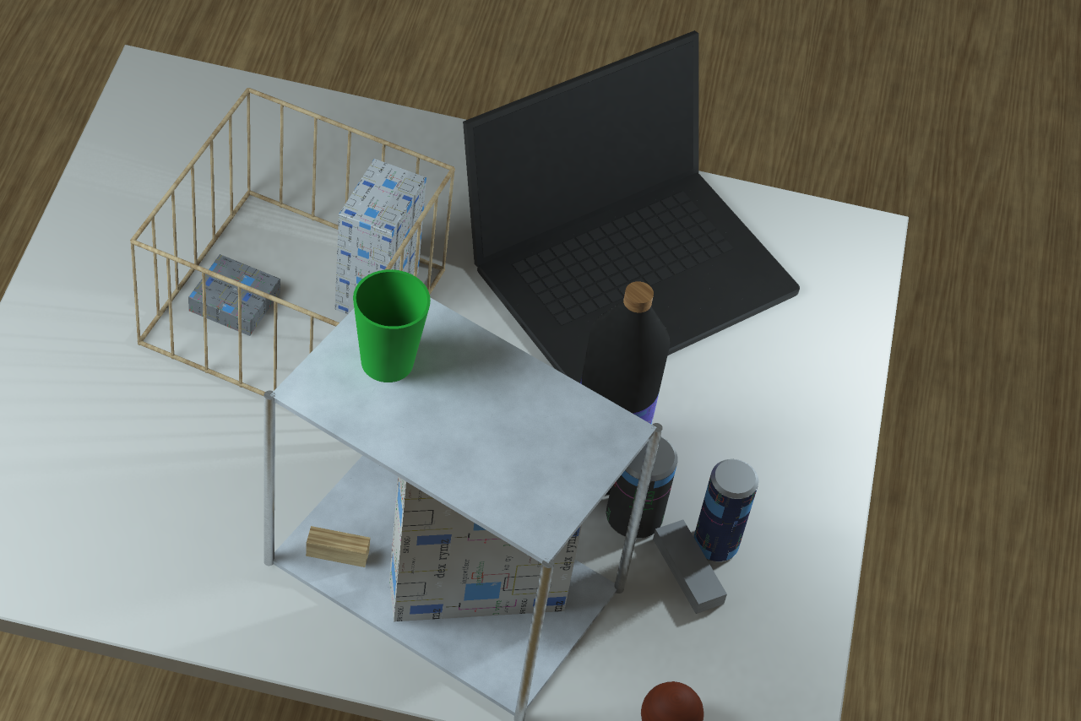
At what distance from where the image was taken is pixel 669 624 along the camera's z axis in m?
2.42

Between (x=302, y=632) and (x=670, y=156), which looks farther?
(x=670, y=156)

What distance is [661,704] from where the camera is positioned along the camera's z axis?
7.502 ft

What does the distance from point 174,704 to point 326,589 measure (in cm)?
100.4

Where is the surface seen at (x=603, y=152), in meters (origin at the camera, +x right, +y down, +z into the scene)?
(0.079, -0.260, 2.726)

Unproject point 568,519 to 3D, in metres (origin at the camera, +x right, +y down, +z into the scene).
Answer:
(0.028, 0.155, 2.127)

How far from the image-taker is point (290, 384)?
219.6cm

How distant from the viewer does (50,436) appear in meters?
2.50

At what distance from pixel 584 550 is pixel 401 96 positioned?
73.42 inches

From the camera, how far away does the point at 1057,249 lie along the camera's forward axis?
4.09 m

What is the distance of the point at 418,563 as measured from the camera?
2295 millimetres

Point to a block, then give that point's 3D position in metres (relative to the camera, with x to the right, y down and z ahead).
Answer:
[338,546], at (-0.222, 0.205, 2.402)

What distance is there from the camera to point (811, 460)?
8.477ft

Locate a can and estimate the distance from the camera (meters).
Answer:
(725, 509), 2.396 meters

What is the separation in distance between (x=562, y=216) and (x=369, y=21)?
1655mm

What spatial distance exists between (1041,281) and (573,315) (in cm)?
162.6

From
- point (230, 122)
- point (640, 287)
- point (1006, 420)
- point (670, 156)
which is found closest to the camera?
point (640, 287)

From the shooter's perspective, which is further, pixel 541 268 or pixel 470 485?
pixel 541 268

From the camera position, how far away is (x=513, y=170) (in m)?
2.65
